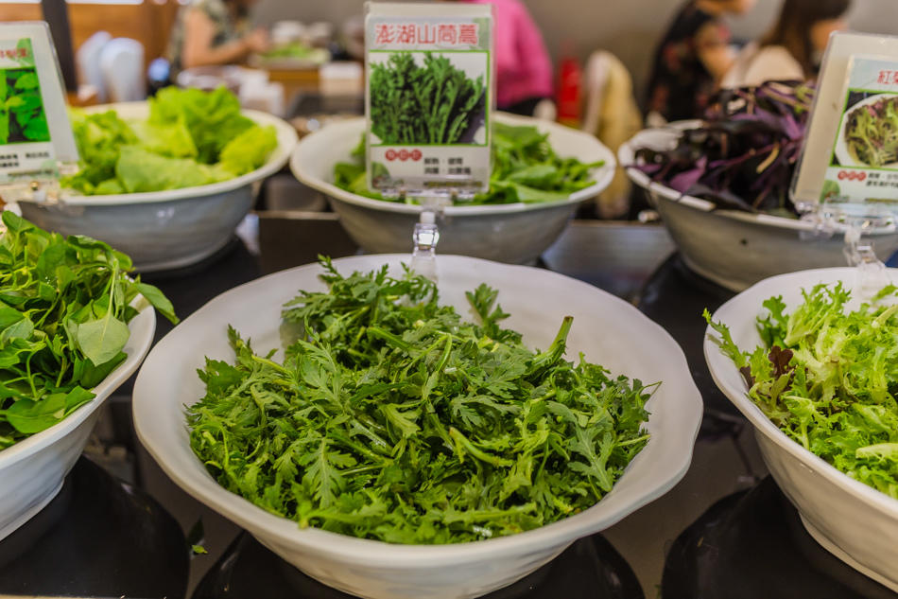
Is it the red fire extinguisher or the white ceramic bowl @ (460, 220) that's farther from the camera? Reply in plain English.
The red fire extinguisher.
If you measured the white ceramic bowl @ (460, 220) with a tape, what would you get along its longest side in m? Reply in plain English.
It's about 0.36 meters long.
